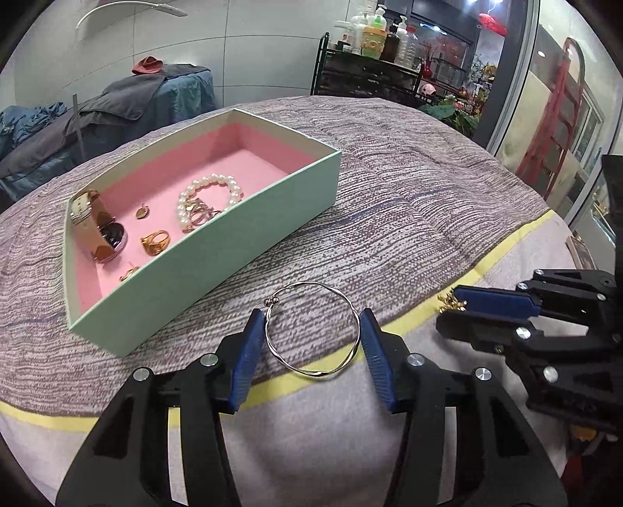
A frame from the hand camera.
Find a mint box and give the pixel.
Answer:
x=240, y=238
